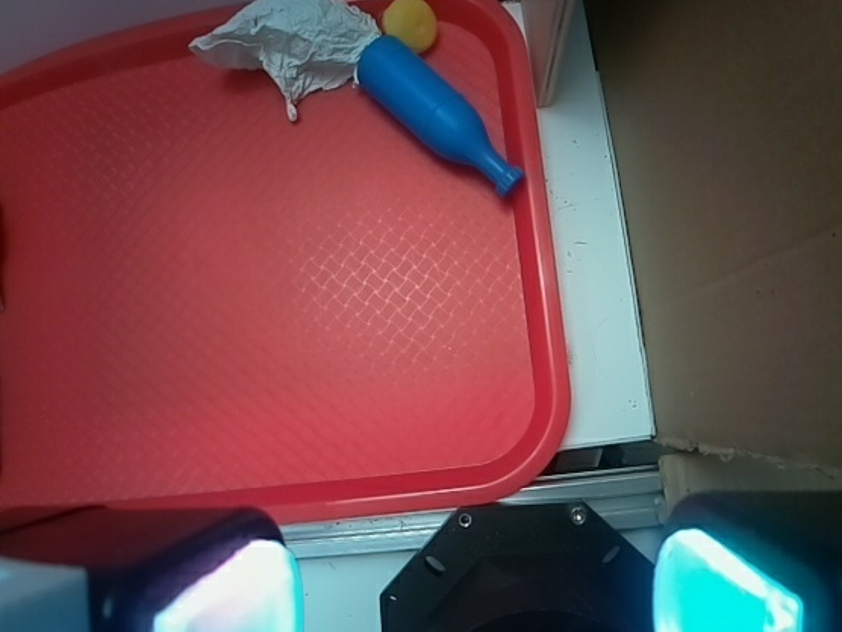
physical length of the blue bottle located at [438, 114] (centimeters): 11.3
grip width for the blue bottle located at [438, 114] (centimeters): 3.2
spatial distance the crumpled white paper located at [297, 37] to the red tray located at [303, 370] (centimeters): 18.2
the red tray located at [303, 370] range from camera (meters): 0.284
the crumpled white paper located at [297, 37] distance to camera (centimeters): 26.0
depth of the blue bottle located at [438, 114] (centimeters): 26.4
